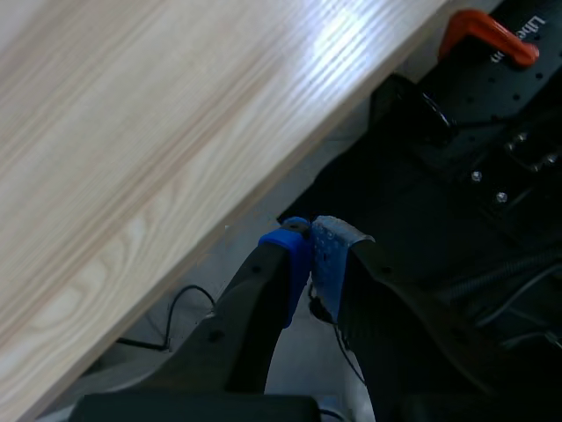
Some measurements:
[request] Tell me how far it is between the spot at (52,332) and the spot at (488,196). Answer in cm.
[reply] 37.3cm.
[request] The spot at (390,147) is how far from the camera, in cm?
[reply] 37.8cm.
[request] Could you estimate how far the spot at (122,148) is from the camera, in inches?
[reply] 7.8in.
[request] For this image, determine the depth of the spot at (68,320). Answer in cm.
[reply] 19.3cm.
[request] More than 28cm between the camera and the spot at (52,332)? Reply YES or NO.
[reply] NO.
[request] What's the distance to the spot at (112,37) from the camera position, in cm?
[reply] 21.3cm.
